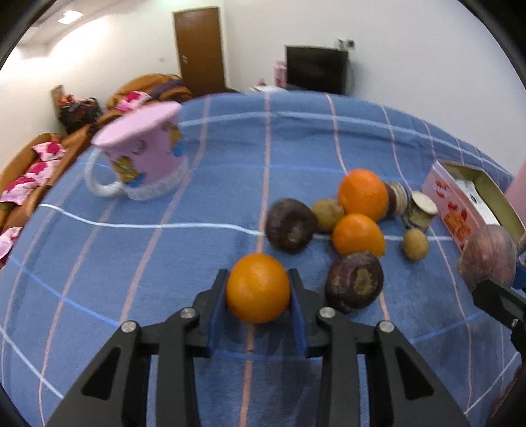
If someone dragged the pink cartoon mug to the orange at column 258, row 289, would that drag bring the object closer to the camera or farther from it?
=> closer
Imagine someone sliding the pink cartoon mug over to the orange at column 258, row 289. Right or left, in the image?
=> right
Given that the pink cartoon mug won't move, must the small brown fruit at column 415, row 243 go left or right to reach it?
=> left
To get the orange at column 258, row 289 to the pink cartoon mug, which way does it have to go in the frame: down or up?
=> up
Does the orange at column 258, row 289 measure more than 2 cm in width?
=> yes
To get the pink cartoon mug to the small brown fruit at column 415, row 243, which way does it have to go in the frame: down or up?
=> down
